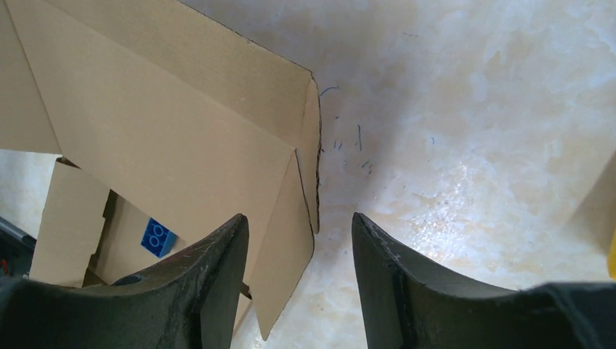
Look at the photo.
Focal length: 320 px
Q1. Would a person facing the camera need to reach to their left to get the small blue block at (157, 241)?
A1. No.

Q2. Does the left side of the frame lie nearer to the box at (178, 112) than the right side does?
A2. Yes.

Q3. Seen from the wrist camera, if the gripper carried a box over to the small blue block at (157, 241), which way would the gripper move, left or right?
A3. Left.

